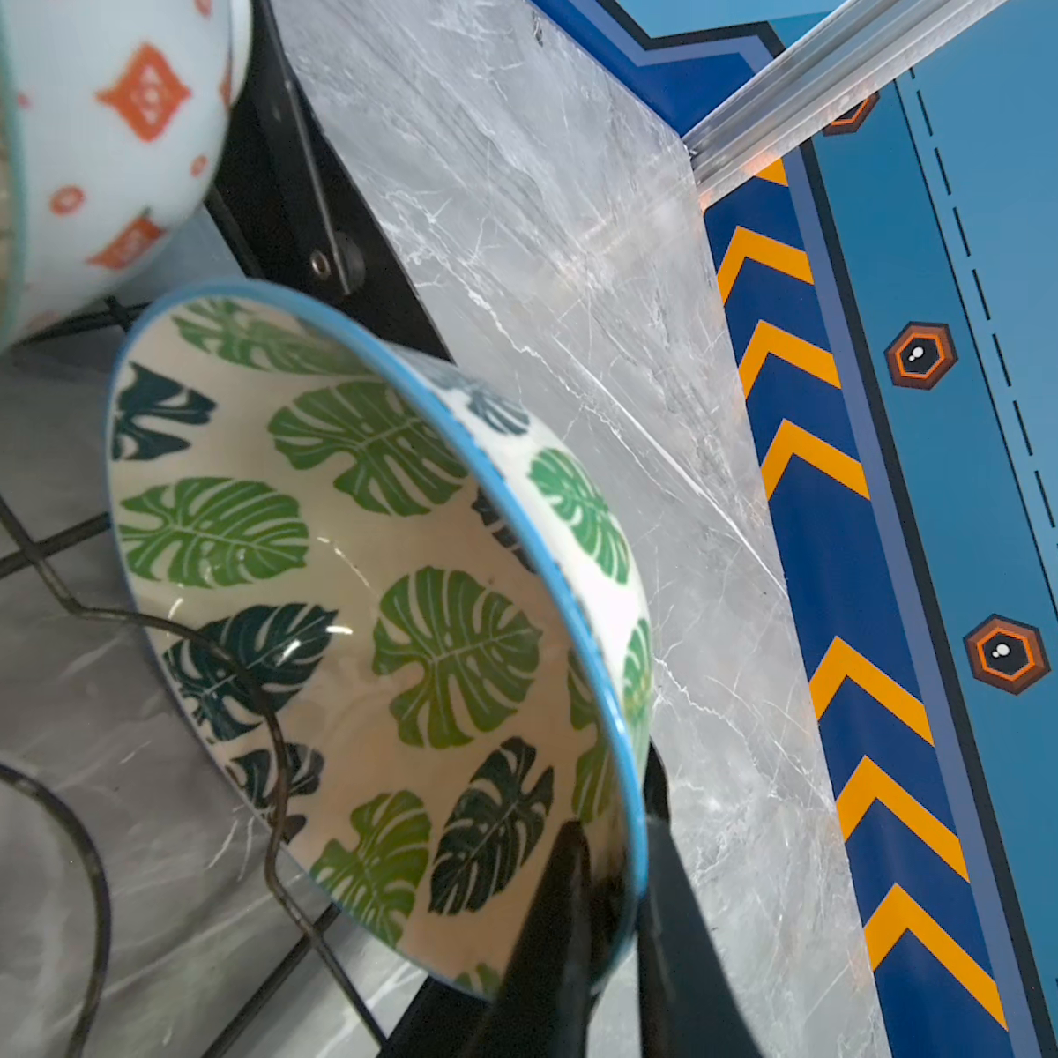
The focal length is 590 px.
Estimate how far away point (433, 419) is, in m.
0.07
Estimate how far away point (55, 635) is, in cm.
12.7
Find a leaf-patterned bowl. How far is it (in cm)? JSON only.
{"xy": [353, 512], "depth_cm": 13.1}
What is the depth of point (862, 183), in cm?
44.9
